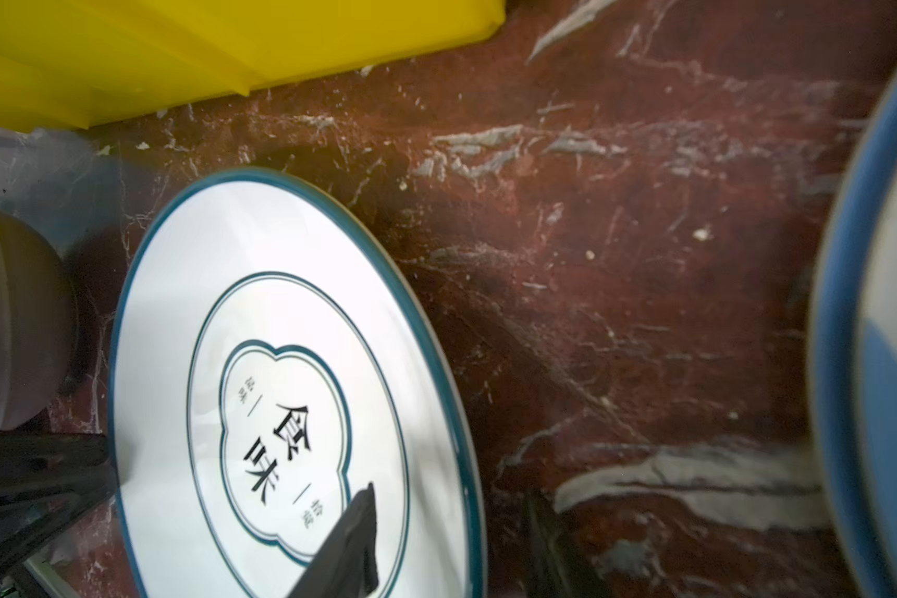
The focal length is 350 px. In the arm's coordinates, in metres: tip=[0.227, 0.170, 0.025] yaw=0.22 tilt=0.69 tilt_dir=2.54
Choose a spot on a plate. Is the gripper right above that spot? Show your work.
Plate: pixel (257, 303)
Going straight down, the gripper lands at: (445, 503)
Gap right in the picture ≈ -0.090 m
Gap up in the picture ≈ 0.053 m
Picture right, in the arm's axes = (cos(yaw), sin(yaw)) = (cos(0.22), sin(0.22)) = (0.976, 0.218)
Picture up, in the arm's axes = (-sin(yaw), cos(yaw)) = (-0.218, 0.976)
Move = gap right × picture right + gap up × picture up = -0.090 × (0.976, 0.218) + 0.053 × (-0.218, 0.976) = (-0.099, 0.032) m
New position = tip + move = (0.227, 0.170) + (-0.099, 0.032) = (0.128, 0.202) m
Length of the move = √((-0.099)² + 0.032²) = 0.104 m
Lined up (within 0.02 m)? 0.104 ≥ 0.02, so no
